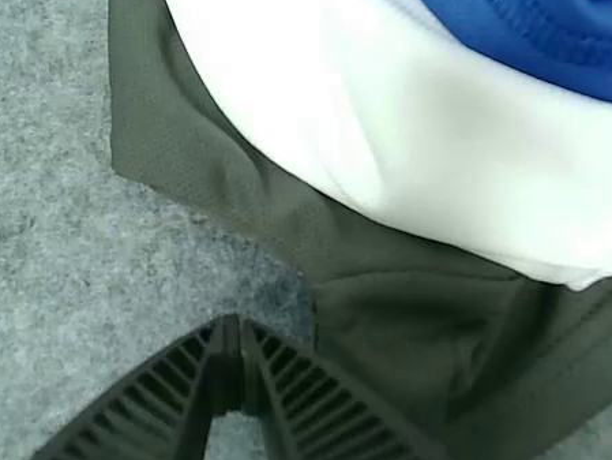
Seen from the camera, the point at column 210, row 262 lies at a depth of 6.3 inches.
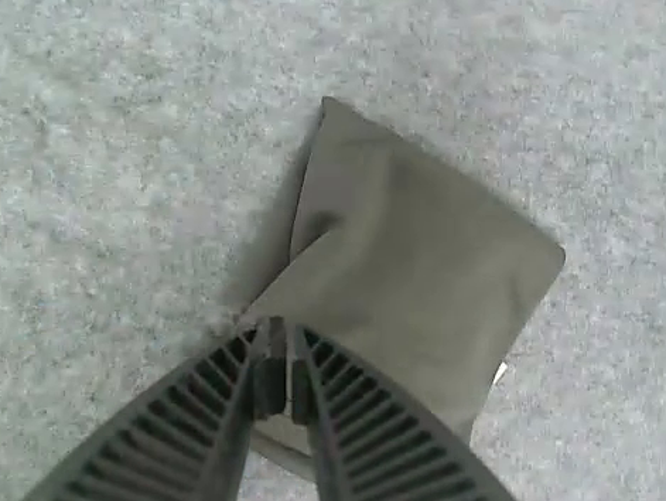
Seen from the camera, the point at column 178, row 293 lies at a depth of 12.3 inches.
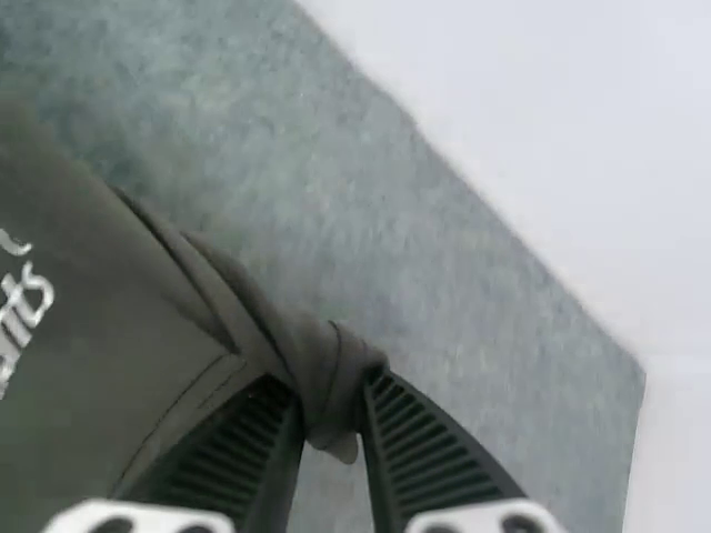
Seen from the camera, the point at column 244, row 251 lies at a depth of 11.9 inches.
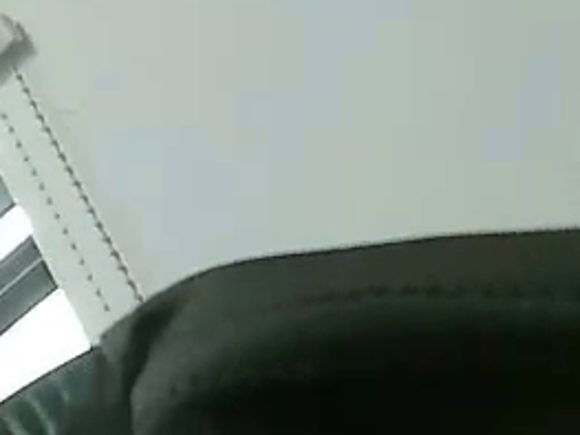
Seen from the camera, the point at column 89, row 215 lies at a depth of 34.7 inches.
